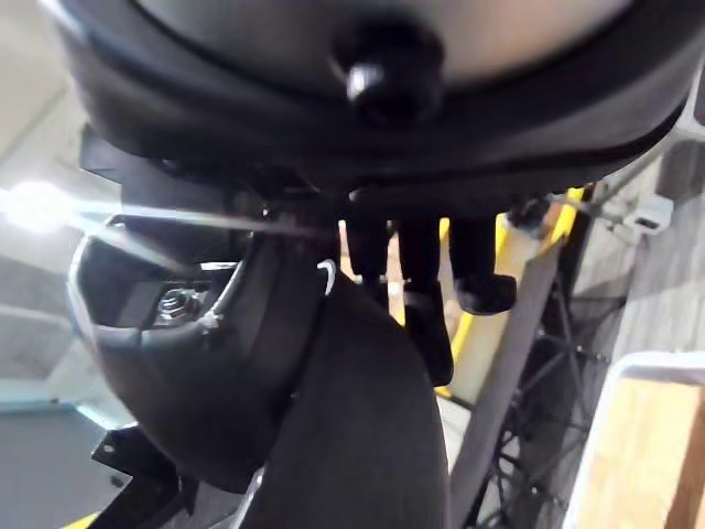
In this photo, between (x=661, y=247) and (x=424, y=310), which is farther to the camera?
(x=661, y=247)

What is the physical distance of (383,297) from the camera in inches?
4.80

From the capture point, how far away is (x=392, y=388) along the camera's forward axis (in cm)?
6.8

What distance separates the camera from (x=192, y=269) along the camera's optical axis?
0.062 metres

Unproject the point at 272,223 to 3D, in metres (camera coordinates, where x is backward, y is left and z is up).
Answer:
(-0.065, 0.017, 0.009)

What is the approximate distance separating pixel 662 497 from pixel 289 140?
1.435ft

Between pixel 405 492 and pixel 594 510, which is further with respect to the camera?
pixel 594 510

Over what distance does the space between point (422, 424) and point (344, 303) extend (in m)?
0.030

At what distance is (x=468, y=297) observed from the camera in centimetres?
12.2

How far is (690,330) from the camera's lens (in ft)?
3.255

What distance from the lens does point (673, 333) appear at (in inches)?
41.30

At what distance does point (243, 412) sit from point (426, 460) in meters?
0.037

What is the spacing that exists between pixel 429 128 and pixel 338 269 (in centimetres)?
4.0

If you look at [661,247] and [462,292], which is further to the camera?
[661,247]

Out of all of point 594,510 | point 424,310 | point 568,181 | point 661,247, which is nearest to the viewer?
point 568,181

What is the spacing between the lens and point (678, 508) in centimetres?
27.3

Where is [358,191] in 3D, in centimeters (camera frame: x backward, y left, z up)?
(-6.8, 0.0, 1.6)

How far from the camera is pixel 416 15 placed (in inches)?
1.69

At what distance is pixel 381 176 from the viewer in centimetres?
6.2

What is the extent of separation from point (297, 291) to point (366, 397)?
0.081 ft

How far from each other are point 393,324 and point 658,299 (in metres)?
1.541

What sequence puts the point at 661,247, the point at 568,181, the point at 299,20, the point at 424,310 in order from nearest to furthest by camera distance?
the point at 299,20 < the point at 568,181 < the point at 424,310 < the point at 661,247

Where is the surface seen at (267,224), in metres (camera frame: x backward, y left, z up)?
(-0.064, 0.018, 0.009)
